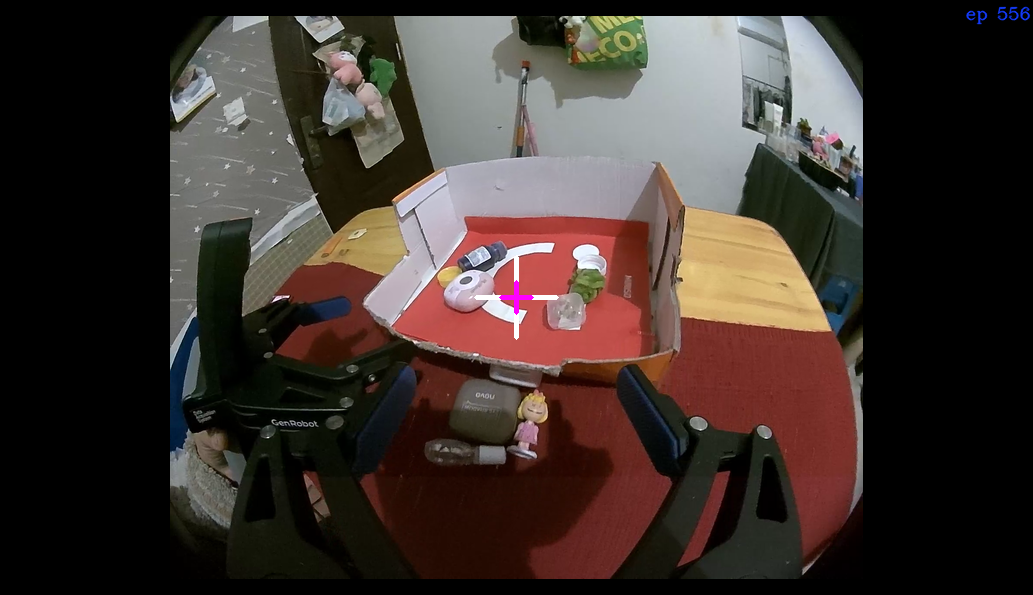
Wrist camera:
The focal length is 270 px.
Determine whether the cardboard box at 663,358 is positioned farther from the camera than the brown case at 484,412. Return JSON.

{"value": false}

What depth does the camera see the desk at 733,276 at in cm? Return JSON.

{"value_cm": 24.7}

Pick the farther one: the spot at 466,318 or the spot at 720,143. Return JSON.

{"value": "spot at 720,143"}

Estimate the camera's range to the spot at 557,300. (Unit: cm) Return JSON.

{"value_cm": 24.2}

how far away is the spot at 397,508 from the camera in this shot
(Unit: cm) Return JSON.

{"value_cm": 13.8}

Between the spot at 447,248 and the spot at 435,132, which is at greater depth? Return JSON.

{"value": "spot at 435,132"}

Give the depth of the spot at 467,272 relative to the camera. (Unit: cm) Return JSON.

{"value_cm": 28.7}

